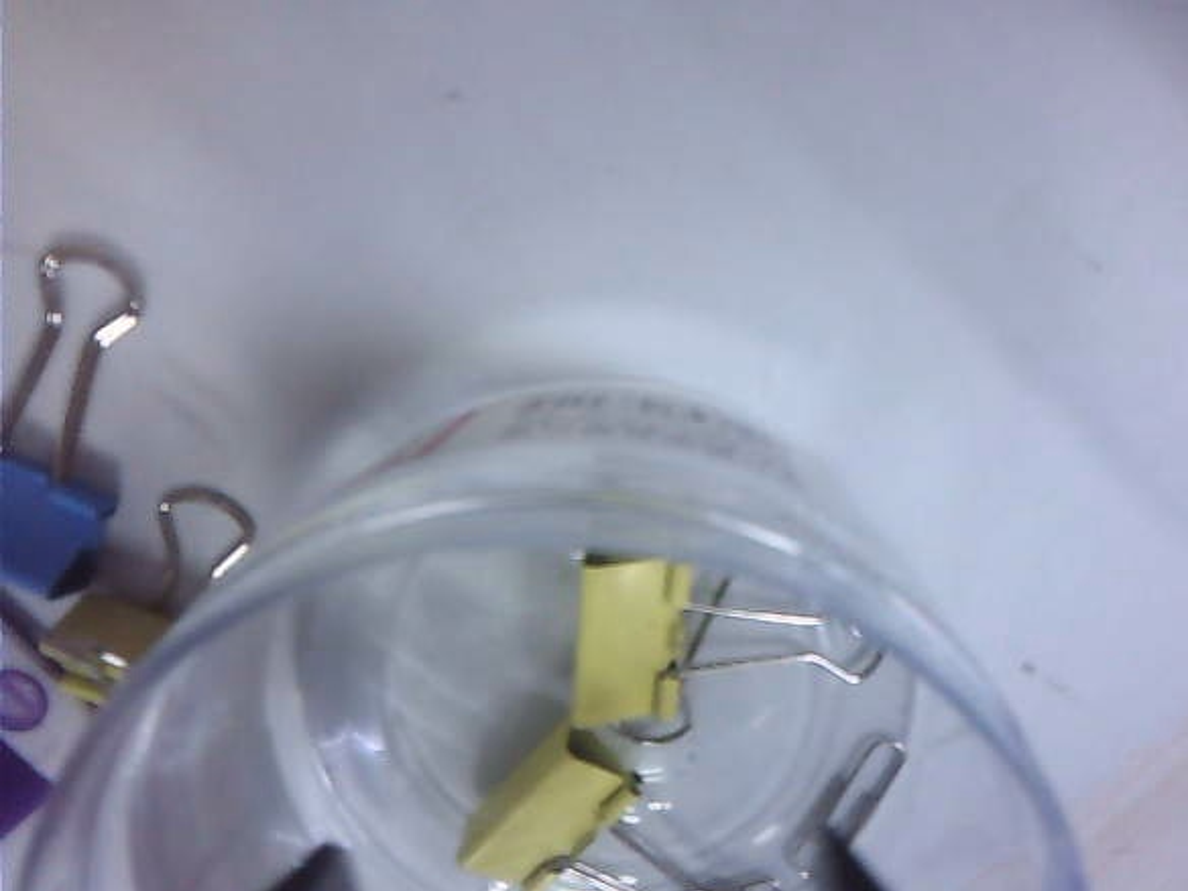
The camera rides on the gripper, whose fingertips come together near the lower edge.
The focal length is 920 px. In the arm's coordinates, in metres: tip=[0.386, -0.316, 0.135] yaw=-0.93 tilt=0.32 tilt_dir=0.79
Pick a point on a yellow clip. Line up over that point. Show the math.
Yellow clip: at (635, 599)
Where the gripper would land: (619, 693)
Gap right in the image ≈ 0.002 m
Gap up in the image ≈ 0.015 m
Image right, in the arm's axes = (cos(yaw), sin(yaw)) = (cos(-0.93), sin(-0.93)) = (0.598, -0.802)
Image up, in the arm's axes = (-sin(yaw), cos(yaw)) = (0.802, 0.598)
Move = gap right × image right + gap up × image up = 0.002 × (0.598, -0.802) + 0.015 × (0.802, 0.598) = (0.013, 0.007) m
Target = tip + move = (0.386, -0.316) + (0.013, 0.007) = (0.399, -0.309) m
Distance to move = √(0.013² + 0.007²) = 0.015 m
Lined up already (within 0.02 m)? 0.015 < 0.02, so yes
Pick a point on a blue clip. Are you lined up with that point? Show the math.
Blue clip: at (51, 513)
Where the gripper would land: (619, 693)
Gap right in the image ≈ -0.081 m
Gap up in the image ≈ 0.025 m
Image right, in the arm's axes = (cos(yaw), sin(yaw)) = (cos(-0.93), sin(-0.93)) = (0.598, -0.802)
Image up, in the arm's axes = (-sin(yaw), cos(yaw)) = (0.802, 0.598)
Move = gap right × image right + gap up × image up = -0.081 × (0.598, -0.802) + 0.025 × (0.802, 0.598) = (-0.028, 0.080) m
Target = tip + move = (0.386, -0.316) + (-0.028, 0.080) = (0.358, -0.236) m
Distance to move = √((-0.028)² + 0.080²) = 0.085 m
Lined up (within 0.02 m)? 0.085 ≥ 0.02, so no
